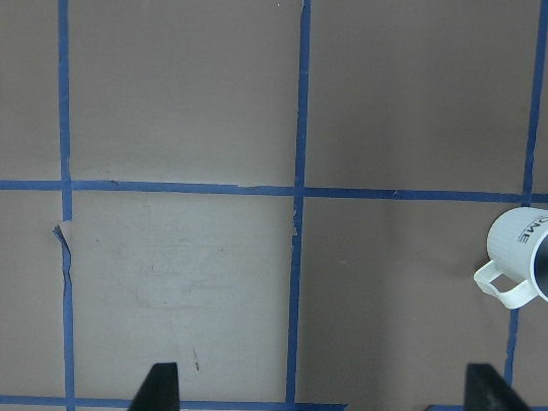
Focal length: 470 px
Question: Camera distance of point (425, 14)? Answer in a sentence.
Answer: It's roughly 471mm from the lens.

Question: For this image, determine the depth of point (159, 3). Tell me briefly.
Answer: Approximately 469mm.

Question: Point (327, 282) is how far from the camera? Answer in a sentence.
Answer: The camera is 502mm from point (327, 282).

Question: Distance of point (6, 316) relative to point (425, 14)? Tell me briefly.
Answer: Close to 537mm.

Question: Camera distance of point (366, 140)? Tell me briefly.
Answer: 485mm from the camera.

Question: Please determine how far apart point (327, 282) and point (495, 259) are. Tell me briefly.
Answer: Close to 173mm.

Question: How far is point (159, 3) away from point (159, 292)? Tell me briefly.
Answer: Best guess: 295mm.

